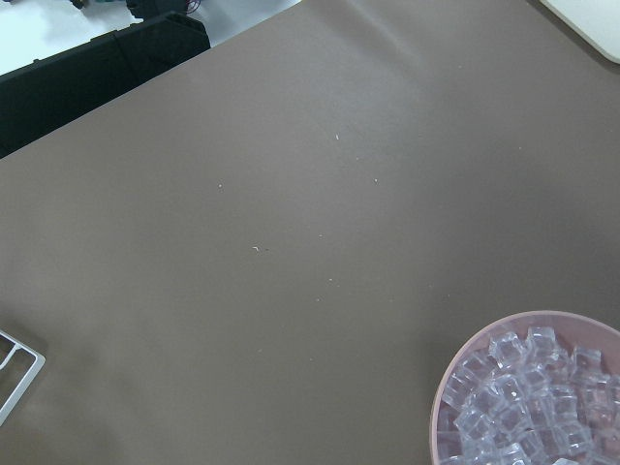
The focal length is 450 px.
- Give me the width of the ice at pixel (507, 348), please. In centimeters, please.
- About 2.5 cm
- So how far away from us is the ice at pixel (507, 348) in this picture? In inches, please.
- About 14.7 in
